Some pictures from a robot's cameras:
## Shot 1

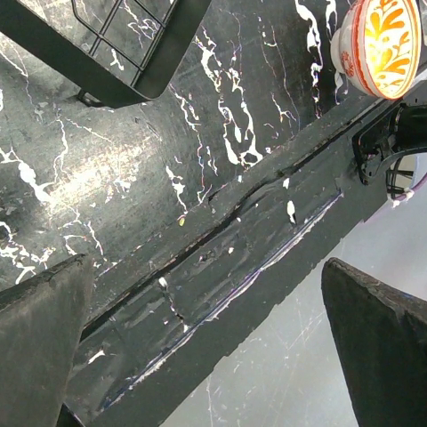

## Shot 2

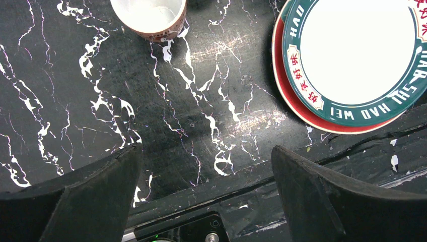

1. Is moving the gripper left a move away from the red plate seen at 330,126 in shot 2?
yep
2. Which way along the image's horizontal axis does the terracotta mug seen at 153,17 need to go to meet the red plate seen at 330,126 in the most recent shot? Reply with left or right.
right
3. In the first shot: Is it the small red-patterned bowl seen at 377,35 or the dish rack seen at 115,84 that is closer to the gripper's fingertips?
the dish rack
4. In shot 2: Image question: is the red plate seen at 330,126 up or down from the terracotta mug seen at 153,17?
down
